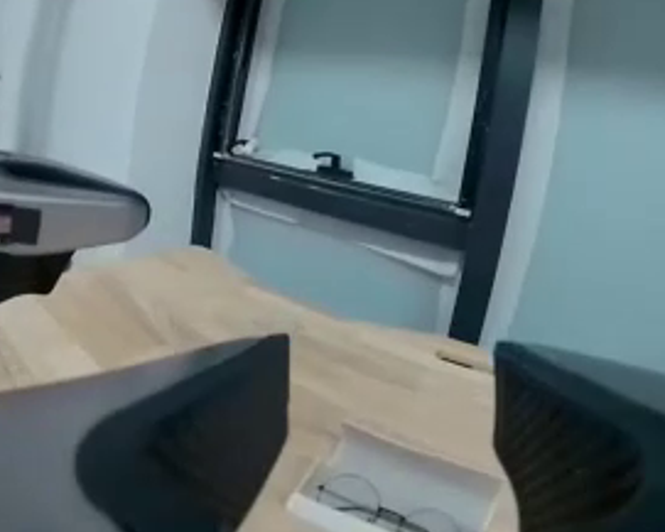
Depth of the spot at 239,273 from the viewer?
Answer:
81.6 cm
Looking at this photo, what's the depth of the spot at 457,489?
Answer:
34.1 cm
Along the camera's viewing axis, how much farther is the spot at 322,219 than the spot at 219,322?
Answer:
48.3 cm
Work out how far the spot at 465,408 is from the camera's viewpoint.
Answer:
47.8 cm
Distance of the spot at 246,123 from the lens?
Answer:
117.7 cm
